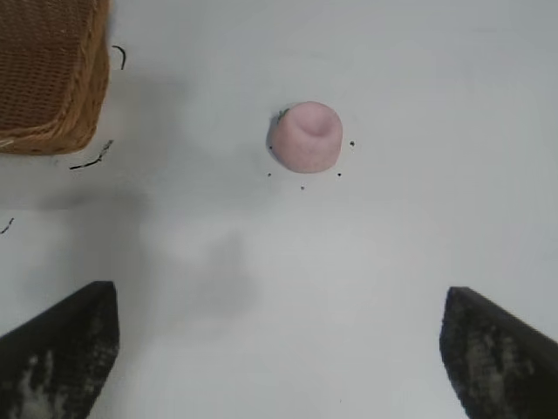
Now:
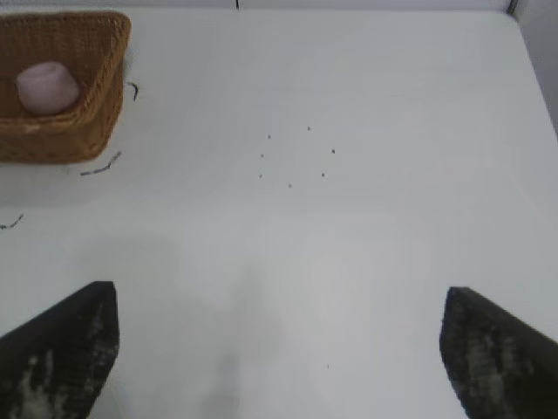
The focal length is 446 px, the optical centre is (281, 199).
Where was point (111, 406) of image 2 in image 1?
out of view
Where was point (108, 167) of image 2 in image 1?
[99, 159]
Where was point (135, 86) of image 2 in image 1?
[122, 51]
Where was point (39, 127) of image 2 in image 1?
[14, 141]
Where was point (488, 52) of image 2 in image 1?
out of view
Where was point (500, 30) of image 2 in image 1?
out of view
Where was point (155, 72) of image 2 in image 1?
[144, 29]
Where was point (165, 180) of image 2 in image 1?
[162, 179]
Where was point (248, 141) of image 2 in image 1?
[251, 130]
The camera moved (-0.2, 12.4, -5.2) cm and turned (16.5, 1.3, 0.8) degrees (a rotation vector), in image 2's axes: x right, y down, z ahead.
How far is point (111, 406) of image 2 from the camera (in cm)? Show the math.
Match in image 1: out of view, so can't triangulate
Depth ≈ 33.1 cm
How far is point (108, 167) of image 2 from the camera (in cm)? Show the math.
Match in image 1: (99, 159)
Lens distortion: small
Without the rotation = (99, 159) rotated by (-16.5, -1.3, -0.8) degrees = (84, 292)
Disparity in y = 292 - 167 = 125 px
Pixels from centre = 292 - 199 = 93 px
Depth = (focal length · move down - pixels from centre · move ahead) / disparity = (446 · 12.4 - 93 · (-5.2)) / 125 = (5530.4 - (-483.6)) / 125 = 6014 / 125 = 48.1 cm
